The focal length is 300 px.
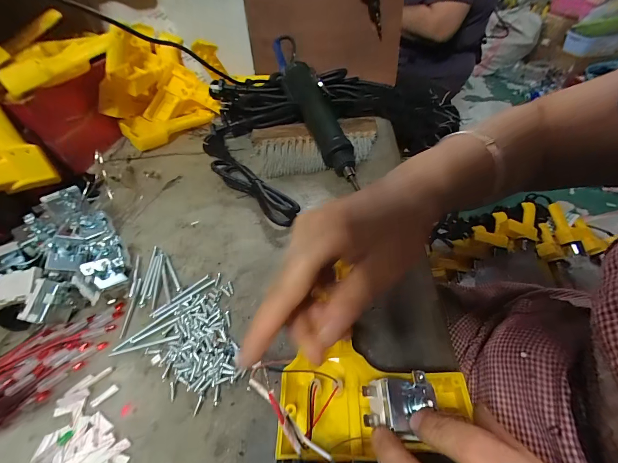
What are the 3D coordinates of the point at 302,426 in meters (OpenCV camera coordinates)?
(-0.004, 0.126, 0.191)

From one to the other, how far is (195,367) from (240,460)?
7.4 cm

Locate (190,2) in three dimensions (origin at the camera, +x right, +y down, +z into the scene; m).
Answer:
(-0.208, -0.403, 0.520)

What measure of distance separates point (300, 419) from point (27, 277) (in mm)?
286

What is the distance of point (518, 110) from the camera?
0.28m

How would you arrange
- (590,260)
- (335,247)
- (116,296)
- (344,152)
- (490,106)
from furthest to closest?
(490,106), (590,260), (344,152), (116,296), (335,247)

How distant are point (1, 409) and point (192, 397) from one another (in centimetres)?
14.9

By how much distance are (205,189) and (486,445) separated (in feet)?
1.28

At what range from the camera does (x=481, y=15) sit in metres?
0.97

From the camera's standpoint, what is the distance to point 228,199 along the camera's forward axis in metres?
0.39

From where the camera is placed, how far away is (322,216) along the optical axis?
159 mm

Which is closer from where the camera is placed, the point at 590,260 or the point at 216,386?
the point at 216,386

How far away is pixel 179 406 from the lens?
0.722ft

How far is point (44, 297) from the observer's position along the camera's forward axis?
0.26 m

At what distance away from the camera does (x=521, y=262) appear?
3.379ft

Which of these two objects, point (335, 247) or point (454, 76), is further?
point (454, 76)

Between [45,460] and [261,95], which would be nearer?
[45,460]

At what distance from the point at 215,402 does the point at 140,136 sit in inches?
19.43

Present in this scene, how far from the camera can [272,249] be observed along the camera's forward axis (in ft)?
1.05

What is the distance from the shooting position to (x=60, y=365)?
0.25 m

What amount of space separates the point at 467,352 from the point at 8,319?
1.551 feet

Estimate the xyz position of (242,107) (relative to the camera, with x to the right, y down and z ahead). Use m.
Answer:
(-0.108, -0.204, 0.484)

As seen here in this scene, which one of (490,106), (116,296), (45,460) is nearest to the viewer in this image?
(45,460)
